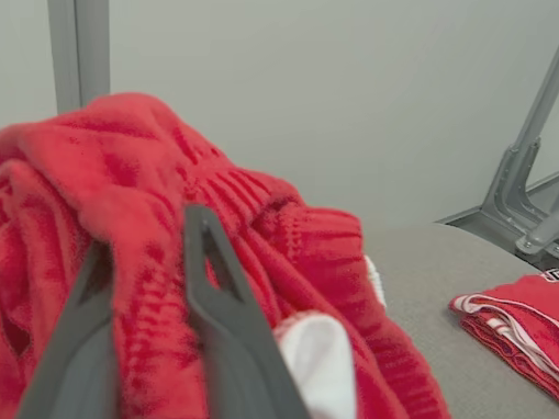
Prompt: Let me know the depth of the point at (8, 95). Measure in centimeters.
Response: ~52.5 centimeters.

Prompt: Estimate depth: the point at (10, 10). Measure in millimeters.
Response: ~483 millimeters.

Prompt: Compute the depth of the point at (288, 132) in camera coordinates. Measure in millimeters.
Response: ~846 millimeters.

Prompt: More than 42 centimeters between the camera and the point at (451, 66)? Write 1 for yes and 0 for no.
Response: 1

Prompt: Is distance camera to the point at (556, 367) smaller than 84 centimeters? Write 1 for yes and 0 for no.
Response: 1

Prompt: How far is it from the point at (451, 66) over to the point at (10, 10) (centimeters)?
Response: ~78.4 centimeters.

